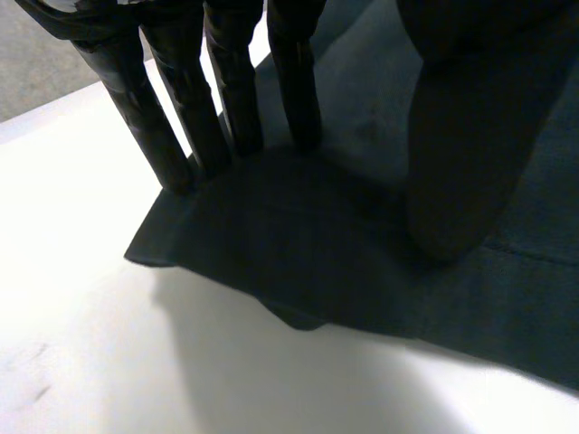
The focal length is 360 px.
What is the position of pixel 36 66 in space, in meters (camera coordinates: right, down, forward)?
(-0.400, -0.243, 0.555)

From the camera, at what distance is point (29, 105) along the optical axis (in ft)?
1.88

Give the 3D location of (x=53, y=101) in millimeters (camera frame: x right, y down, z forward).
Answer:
(-388, -194, 577)

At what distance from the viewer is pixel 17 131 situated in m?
0.51

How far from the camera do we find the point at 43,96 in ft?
1.89

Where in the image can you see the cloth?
(298, 235)

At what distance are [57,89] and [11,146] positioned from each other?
0.542ft

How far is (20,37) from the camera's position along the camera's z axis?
530 millimetres

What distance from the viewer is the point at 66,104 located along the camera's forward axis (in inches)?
21.55

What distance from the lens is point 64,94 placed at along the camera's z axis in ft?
1.92

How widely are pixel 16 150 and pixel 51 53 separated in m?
0.20

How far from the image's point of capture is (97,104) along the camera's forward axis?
1.670 feet

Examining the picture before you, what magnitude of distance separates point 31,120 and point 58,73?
97 millimetres

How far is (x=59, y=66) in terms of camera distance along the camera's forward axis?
22.36 inches
